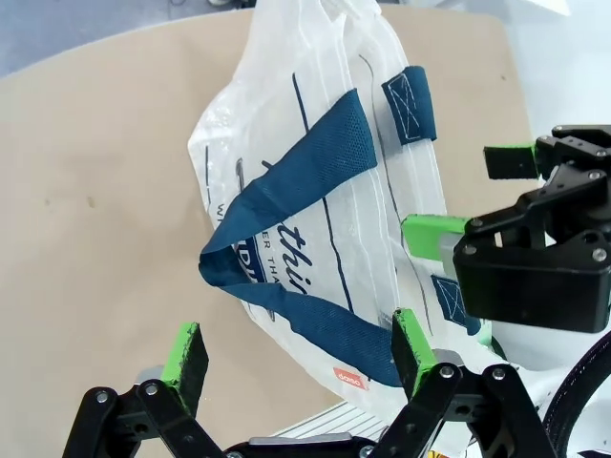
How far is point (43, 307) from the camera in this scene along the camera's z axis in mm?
335

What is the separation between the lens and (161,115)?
365mm

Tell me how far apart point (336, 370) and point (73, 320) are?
328 mm

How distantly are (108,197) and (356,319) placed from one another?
1.035 ft

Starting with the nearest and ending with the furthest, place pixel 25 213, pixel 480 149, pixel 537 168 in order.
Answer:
pixel 537 168 < pixel 25 213 < pixel 480 149

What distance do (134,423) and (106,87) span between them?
0.383 metres

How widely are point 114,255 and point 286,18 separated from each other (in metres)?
0.323

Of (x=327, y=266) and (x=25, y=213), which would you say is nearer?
(x=327, y=266)

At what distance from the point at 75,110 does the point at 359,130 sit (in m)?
0.355

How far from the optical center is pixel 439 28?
1.604ft

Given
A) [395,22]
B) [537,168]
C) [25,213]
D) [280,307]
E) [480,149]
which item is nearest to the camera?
[537,168]

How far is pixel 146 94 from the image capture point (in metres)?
0.355

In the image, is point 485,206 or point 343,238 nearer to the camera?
point 343,238

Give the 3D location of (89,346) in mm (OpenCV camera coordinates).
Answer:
(-273, 143, 363)

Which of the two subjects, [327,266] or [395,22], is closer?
[327,266]

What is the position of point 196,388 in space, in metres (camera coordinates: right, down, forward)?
(-0.039, 0.056, 0.113)

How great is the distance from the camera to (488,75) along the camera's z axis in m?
0.545

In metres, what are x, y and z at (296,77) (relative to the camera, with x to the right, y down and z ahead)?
(-0.005, -0.086, 0.177)

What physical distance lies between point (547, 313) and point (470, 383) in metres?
0.040

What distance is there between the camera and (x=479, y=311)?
121mm

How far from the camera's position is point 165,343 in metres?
0.401

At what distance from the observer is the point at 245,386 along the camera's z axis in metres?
0.449

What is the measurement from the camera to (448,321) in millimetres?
207
